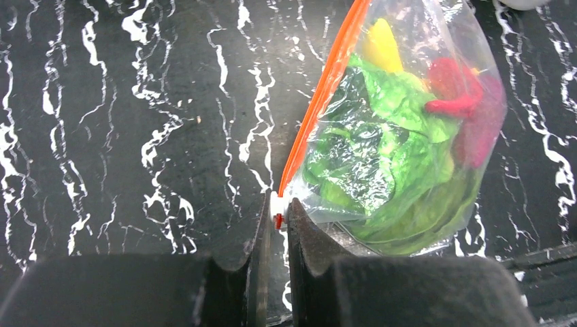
Q1. Where along the depth axis is pixel [126, 182], counting from the camera? Round it. Spell it out.
A1. Thirty-two centimetres

Q2. dist pixel [27, 221] to pixel [183, 205]? Round it. Spell it out.
A2. Seventeen centimetres

Q3. How much distance separates the camera from pixel [546, 296]? Round it. Spell it out.
A3. Thirty-four centimetres

Q4. How far away does pixel [46, 210] sit from the point where this was shot? Round it. Spell it out.
A4. Thirty-one centimetres

Q5. How much distance separates the camera from pixel [204, 163]? Round it. Spell it out.
A5. Thirty-three centimetres

Q6. Using depth, how far is pixel [546, 296] from pixel [126, 182]? Round it. Spell it out.
A6. Fifty centimetres

Q7. How far into the scene is pixel [183, 205], counting from the camera? Round it. Spell it out.
A7. Thirty-two centimetres

